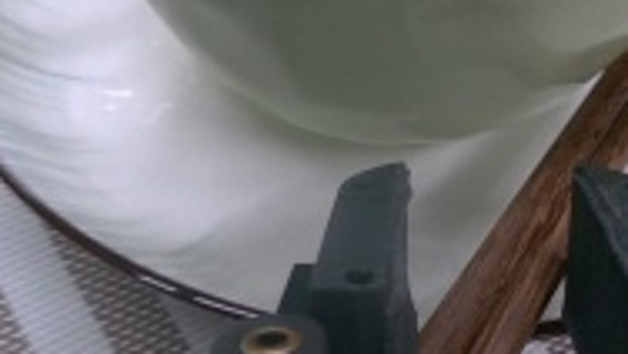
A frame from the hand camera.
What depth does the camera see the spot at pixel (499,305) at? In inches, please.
about 3.6 inches
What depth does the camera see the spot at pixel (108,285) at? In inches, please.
about 5.7 inches
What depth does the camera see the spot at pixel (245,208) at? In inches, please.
about 5.9 inches
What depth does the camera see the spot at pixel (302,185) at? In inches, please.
about 6.1 inches
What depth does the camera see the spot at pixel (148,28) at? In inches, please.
about 6.9 inches
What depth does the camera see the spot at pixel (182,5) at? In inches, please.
about 4.5 inches
